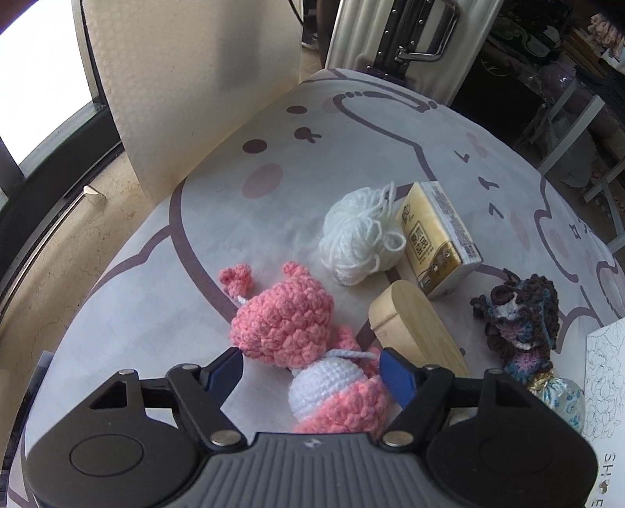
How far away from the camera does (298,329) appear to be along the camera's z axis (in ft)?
0.488

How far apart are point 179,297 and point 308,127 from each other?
0.223 m

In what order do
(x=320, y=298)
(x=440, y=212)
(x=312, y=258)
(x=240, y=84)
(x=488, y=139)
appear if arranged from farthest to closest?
(x=488, y=139) → (x=240, y=84) → (x=312, y=258) → (x=440, y=212) → (x=320, y=298)

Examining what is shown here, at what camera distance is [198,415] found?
0.224ft

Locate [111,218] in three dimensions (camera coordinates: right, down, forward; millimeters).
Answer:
(-224, -74, 264)

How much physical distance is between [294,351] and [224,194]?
0.505ft

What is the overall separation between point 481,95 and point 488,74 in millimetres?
72

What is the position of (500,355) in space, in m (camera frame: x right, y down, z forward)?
(0.147, 0.055, 0.187)

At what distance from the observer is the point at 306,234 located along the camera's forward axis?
0.221 m

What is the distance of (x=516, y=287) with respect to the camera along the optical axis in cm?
19.3

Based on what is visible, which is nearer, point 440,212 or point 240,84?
point 440,212

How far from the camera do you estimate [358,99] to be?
0.327m

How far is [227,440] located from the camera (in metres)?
0.059

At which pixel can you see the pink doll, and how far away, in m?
(285, 328), 0.147 m

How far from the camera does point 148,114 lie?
184 millimetres

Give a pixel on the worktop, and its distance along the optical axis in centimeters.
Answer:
[351, 129], 29.4 centimeters

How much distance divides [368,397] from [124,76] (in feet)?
0.885

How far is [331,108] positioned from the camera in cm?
30.9

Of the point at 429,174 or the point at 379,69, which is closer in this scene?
the point at 429,174
